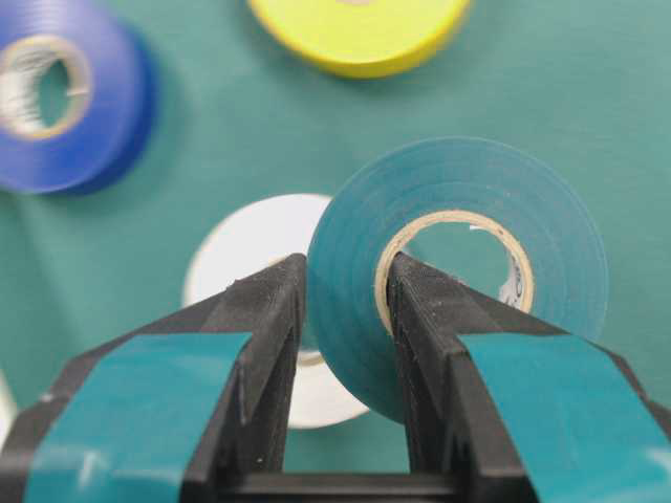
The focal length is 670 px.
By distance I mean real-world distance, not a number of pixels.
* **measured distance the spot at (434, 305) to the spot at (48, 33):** 18.8 cm
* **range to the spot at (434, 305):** 11.1 cm
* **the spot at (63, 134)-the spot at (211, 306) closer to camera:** the spot at (211, 306)
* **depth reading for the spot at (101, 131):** 22.9 cm
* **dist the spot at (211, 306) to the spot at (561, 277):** 7.6 cm
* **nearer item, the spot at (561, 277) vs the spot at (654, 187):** the spot at (561, 277)
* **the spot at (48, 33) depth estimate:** 23.3 cm
